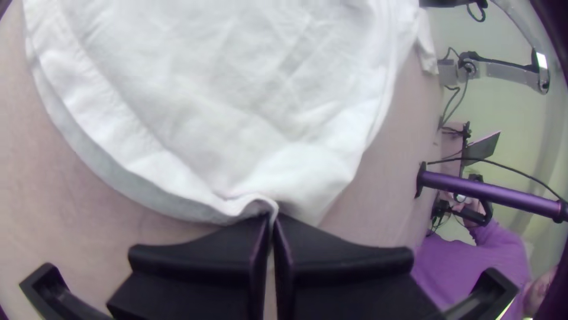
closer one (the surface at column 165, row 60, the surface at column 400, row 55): The surface at column 165, row 60
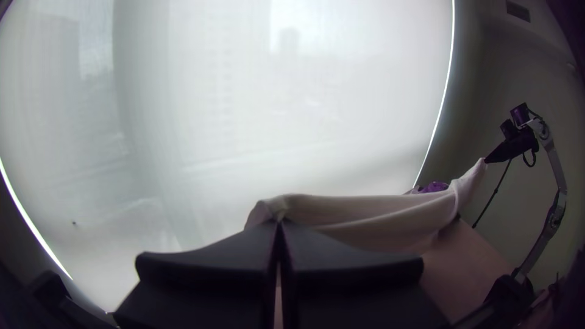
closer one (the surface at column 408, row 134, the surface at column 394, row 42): The surface at column 394, row 42
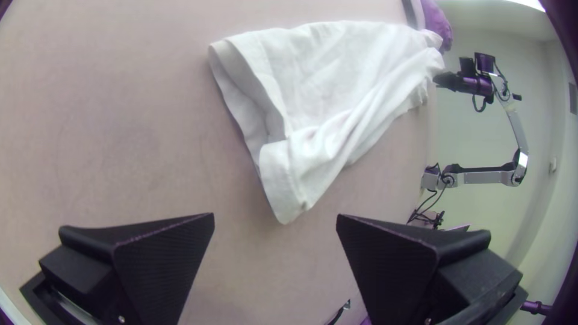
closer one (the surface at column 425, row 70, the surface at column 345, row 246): The surface at column 345, row 246
